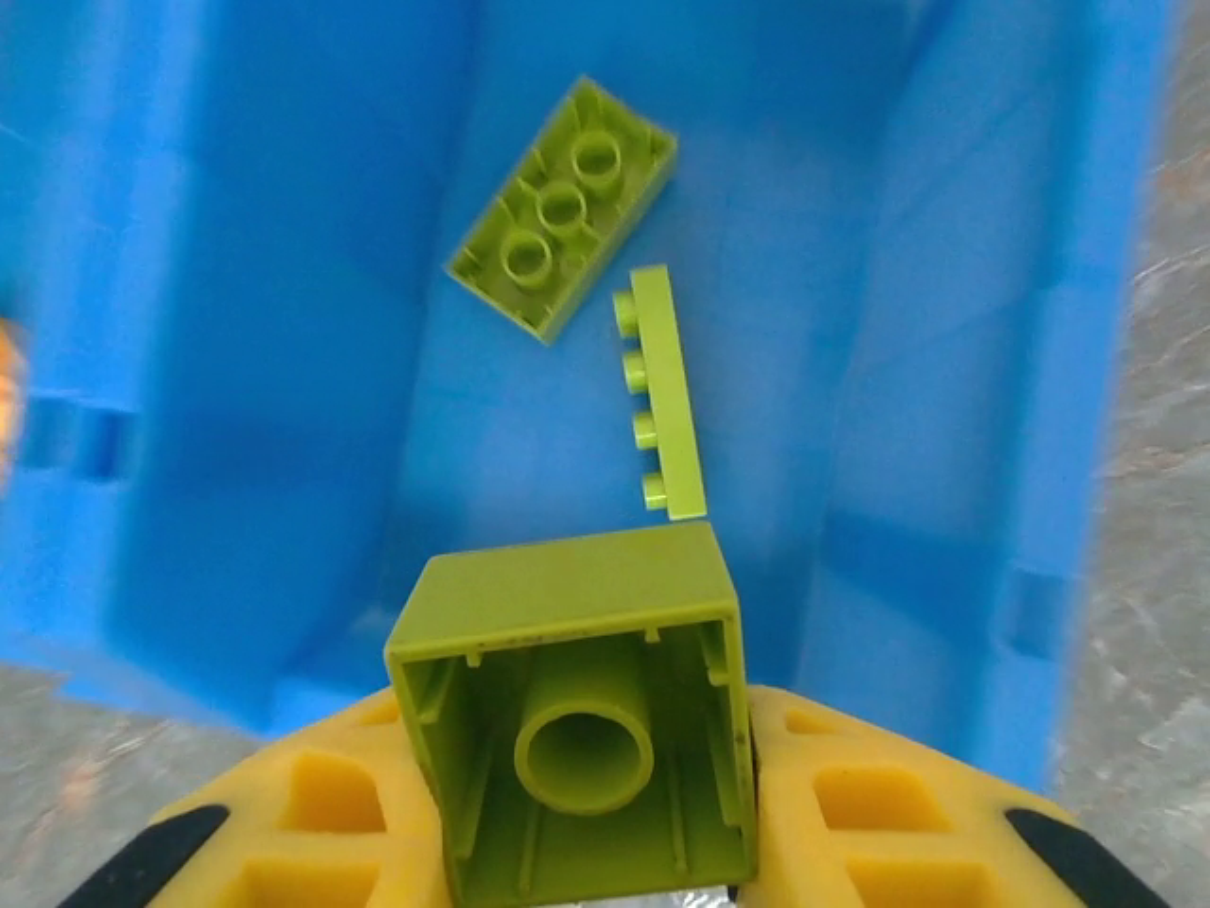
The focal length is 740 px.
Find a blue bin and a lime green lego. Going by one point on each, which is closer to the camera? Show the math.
Blue bin: at (278, 415), depth ≈ 15.4 cm
Lime green lego: at (570, 670), depth ≈ 7.5 cm
Compare the depths: 7.5 < 15.4
Answer: lime green lego
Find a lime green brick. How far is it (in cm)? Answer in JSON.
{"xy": [653, 367], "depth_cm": 18.7}
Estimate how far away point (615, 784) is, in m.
0.075
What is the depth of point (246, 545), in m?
0.151
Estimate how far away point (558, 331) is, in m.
0.214
